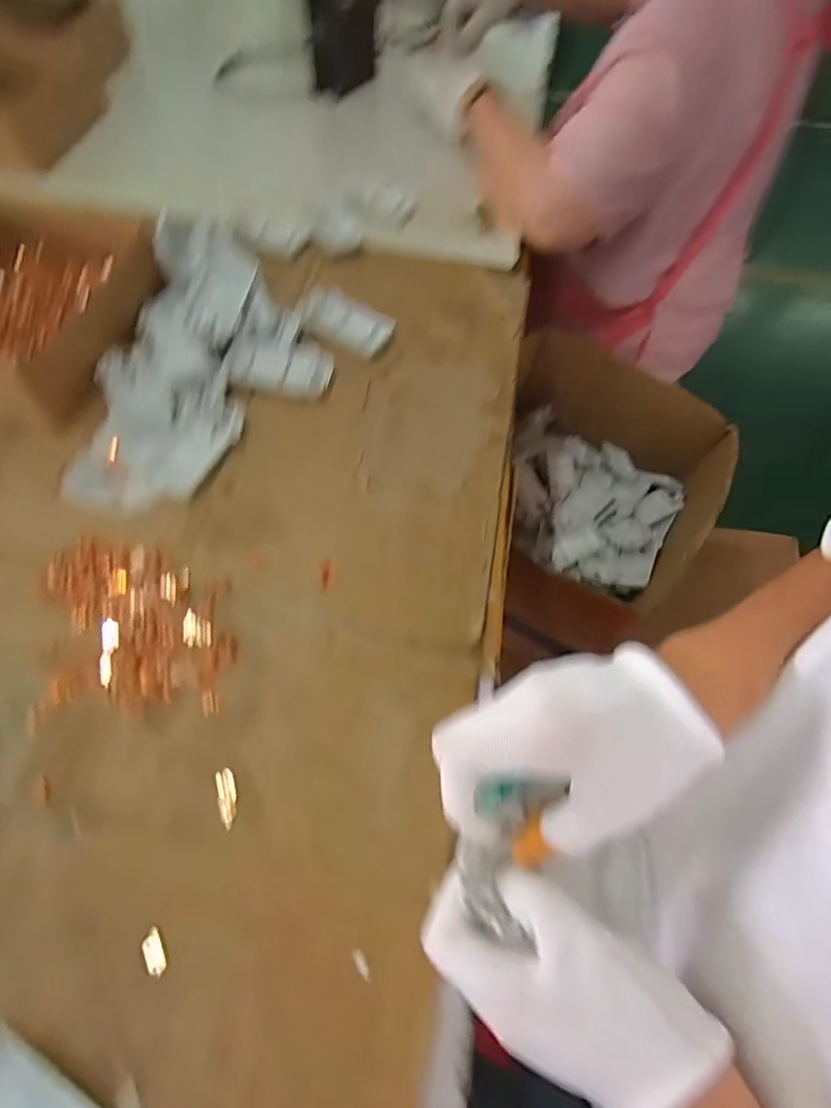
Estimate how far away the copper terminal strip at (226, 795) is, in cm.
36.2
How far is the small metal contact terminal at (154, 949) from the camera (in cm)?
32.0
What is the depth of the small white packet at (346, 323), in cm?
58.0
